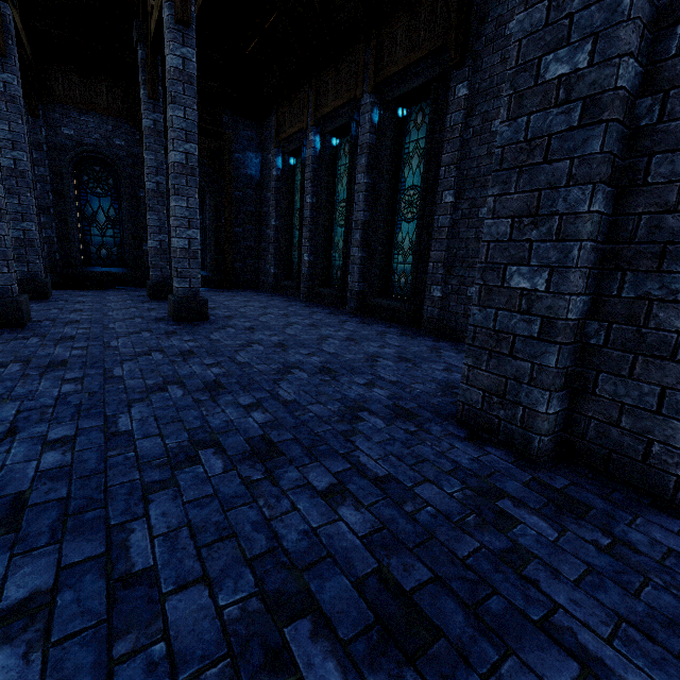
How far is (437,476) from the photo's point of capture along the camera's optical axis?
245cm

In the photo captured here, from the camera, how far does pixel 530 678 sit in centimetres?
126

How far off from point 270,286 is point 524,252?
1310 centimetres

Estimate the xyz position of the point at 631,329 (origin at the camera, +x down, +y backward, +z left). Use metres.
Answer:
(-0.07, -2.40, -2.06)

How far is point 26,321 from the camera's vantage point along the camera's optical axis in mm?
5973

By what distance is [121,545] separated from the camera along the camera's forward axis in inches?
67.2

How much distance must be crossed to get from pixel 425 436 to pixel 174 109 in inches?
291

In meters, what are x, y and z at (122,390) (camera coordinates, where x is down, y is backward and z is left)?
(0.53, -3.57, 2.28)

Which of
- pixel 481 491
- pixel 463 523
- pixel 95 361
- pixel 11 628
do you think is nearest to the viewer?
pixel 11 628

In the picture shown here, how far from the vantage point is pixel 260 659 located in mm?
1264

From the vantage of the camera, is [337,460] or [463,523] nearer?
[463,523]

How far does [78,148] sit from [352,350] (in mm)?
12613

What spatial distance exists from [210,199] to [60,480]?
1406cm

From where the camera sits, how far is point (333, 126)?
10383 millimetres

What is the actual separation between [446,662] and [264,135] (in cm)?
1691

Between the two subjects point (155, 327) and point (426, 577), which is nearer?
point (426, 577)

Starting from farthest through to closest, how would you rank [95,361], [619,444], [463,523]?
[95,361], [619,444], [463,523]

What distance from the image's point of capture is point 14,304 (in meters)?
5.73

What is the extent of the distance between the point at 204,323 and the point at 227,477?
561 centimetres

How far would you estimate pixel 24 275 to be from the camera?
8734 millimetres

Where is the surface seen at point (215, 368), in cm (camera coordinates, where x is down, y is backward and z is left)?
(37, -448, 164)

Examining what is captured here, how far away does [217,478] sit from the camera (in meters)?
2.27

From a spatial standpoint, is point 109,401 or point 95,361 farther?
point 95,361
